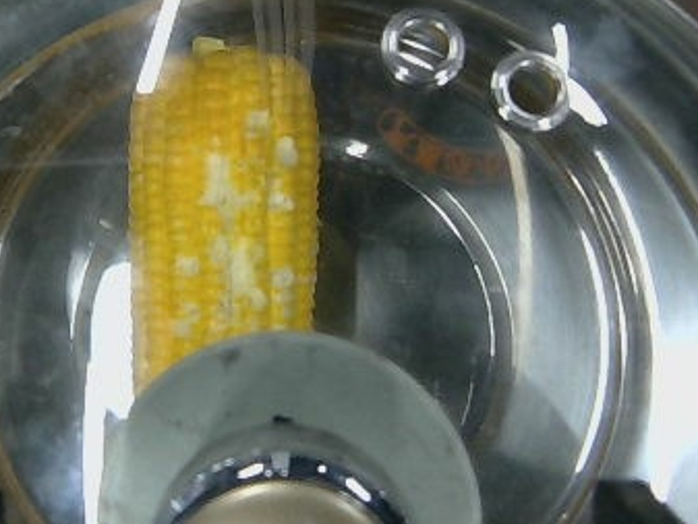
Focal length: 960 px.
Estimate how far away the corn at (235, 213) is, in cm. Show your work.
Physical size ≈ 4.9 cm
Opposite edges: (131, 213), (315, 213)
Size in pixels = 315 - 131 = 184 px
Depth = focal length * physical size / size in pixels = 960 * 4.9 / 184 = 25.6 cm
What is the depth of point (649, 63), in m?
0.200
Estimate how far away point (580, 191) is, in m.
0.265
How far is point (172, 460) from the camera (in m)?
0.168
